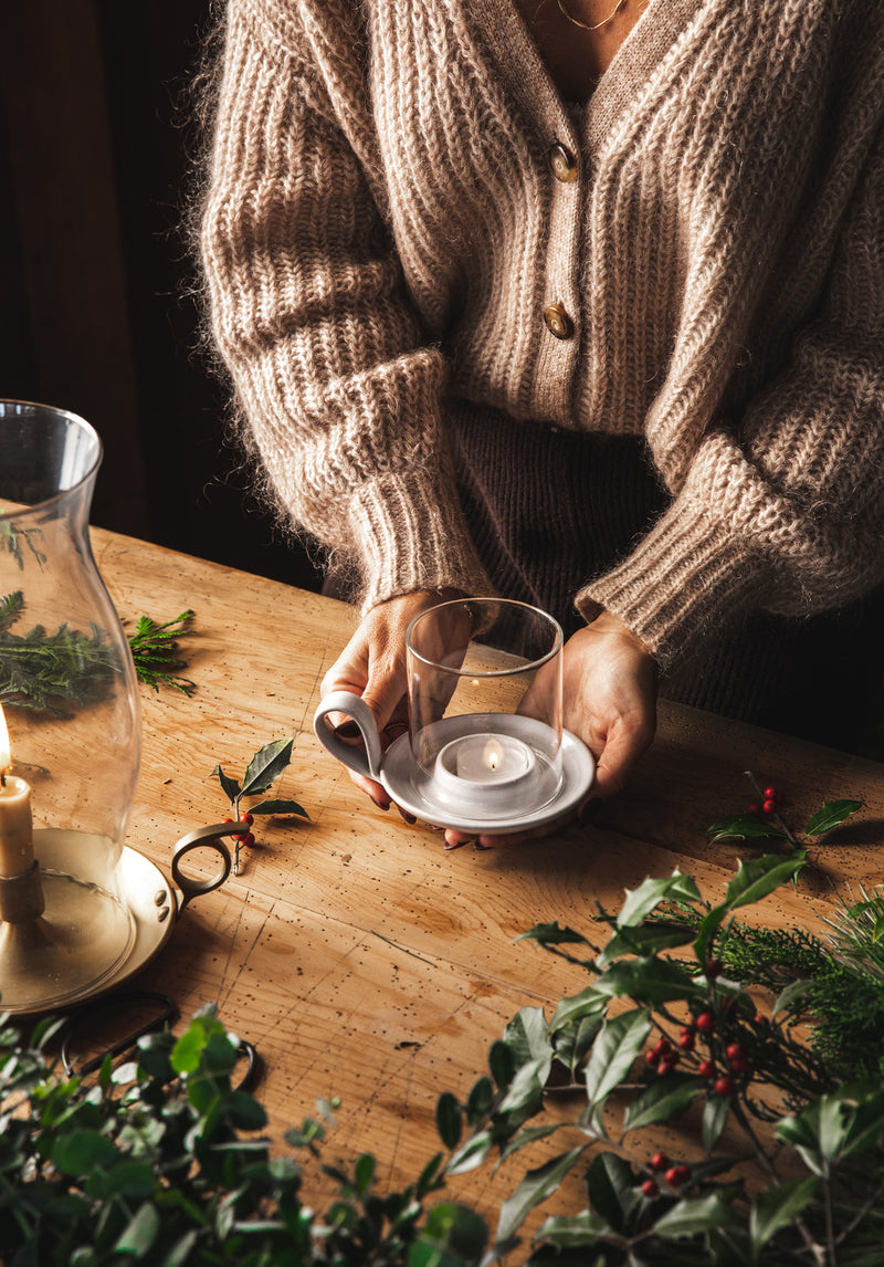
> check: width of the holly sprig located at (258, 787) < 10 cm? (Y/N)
Y
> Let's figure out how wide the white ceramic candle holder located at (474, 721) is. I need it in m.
roughly 0.122 m
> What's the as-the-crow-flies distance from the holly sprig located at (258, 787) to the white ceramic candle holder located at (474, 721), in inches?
roughly 4.7 in
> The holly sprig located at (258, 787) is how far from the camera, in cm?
roughly 85.8 cm
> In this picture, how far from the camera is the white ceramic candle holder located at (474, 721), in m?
roughly 0.884 m
